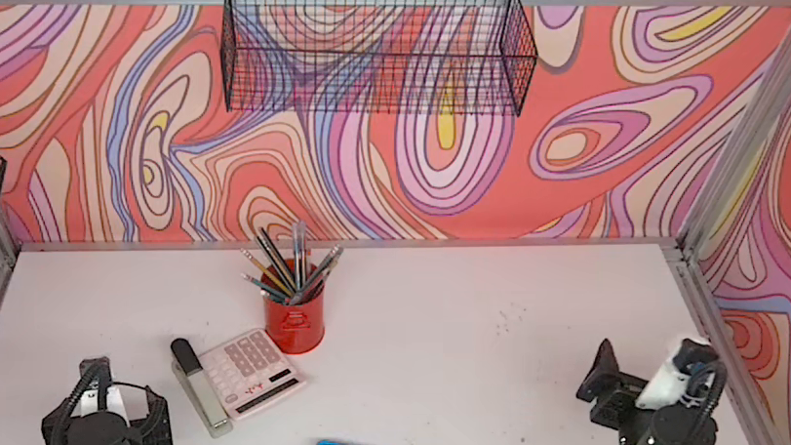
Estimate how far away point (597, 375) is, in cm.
79.1
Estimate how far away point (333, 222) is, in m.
1.260
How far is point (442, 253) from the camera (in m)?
1.273
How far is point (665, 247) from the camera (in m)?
1.275
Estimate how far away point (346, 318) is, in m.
1.145
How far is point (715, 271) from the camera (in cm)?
123.4
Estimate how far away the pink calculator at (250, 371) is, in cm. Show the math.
True size ~ 12.3 cm
Edges: (213, 390), (287, 352)
Size in pixels = sqrt((287 - 213)**2 + (390 - 352)**2) = 83 px
Focal length ~ 720 px
Distance = focal length * true size / size in pixels = 720 * 12.3 / 83 = 106.7 cm
